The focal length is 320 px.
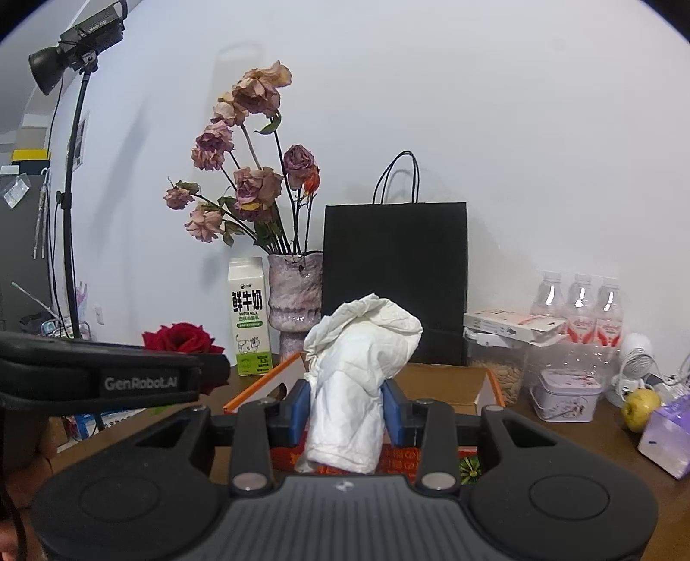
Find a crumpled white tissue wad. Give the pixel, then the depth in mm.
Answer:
(358,380), 131 mm

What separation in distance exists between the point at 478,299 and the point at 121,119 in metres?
1.552

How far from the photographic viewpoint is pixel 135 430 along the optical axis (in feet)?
1.301

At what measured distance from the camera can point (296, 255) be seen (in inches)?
22.77

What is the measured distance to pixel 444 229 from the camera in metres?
0.465

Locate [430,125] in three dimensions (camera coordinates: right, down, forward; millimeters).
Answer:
(166, -364, 538)

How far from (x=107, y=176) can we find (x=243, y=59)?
2.904ft

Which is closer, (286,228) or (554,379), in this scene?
(554,379)

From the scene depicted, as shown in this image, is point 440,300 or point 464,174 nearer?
point 440,300

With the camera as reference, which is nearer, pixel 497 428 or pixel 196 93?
pixel 497 428

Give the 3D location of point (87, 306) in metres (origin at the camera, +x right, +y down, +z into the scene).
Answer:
(-1.420, -0.030, 1.341)

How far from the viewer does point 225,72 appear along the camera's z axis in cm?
70.8

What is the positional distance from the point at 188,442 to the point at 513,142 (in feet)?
2.110

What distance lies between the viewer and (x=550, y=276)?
479 mm

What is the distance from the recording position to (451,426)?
0.261 feet

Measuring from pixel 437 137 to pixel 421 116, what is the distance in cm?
5.7

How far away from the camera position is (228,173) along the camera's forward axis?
76.1 cm

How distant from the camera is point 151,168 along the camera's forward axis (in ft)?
2.983
